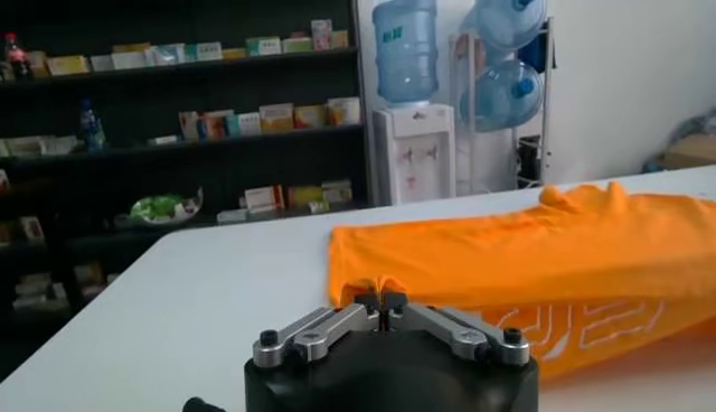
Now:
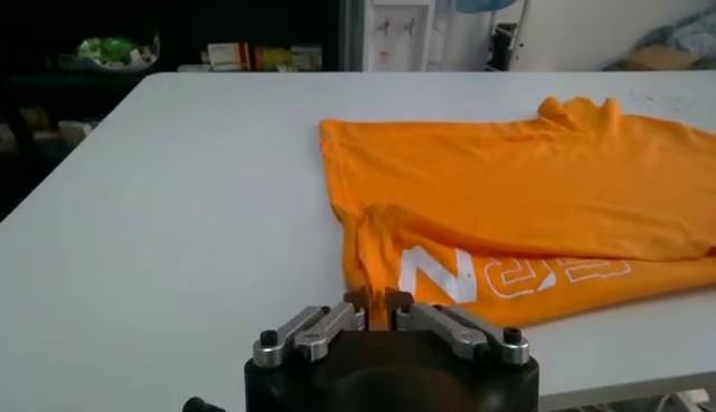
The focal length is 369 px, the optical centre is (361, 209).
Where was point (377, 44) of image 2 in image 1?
[403, 171]
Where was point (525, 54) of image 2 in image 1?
[554, 161]
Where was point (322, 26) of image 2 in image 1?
[350, 162]
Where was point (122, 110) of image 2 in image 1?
[124, 278]
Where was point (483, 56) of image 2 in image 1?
[512, 169]
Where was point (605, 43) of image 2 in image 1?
[636, 140]
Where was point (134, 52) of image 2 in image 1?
[178, 205]
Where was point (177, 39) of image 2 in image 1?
[218, 189]
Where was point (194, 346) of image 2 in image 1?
out of view
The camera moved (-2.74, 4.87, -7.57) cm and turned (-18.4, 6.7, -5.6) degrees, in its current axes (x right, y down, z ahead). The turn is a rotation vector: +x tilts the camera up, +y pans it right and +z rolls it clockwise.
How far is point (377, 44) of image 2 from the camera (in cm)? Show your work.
In image 1: (403, 171)
Lens distortion: small
Without the rotation = (403, 171) rotated by (18.4, -6.7, 5.6) degrees = (371, 46)
Disparity in x = 371 - 377 = -6 px, too small to triangulate
Estimated depth ~ 154.6 cm
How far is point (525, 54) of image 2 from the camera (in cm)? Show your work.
In image 1: (554, 161)
Lens distortion: small
Without the rotation = (554, 161) rotated by (18.4, -6.7, 5.6) degrees = (526, 56)
Disparity in y = 56 - 54 = 2 px, too small to triangulate
Estimated depth ~ 206.9 cm
